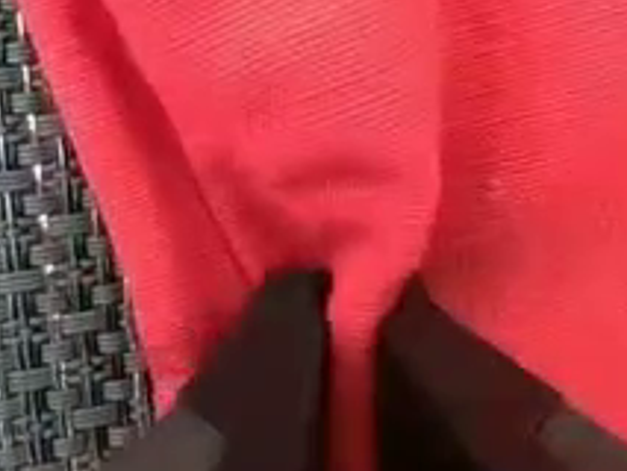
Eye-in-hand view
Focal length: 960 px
The point at (525, 254) is how far from the camera? Answer in millimeters. Its depth is about 122 millimetres.
Which is further off, the red napkin at pixel (537, 27) or the point at (284, 448)? The red napkin at pixel (537, 27), it's more distant.
Guess how far the point at (587, 181) is from the lens. Answer in millimeters. It's about 122 millimetres away.
quick check: the point at (484, 440) or the point at (328, 331) closer to cam? That would be the point at (484, 440).
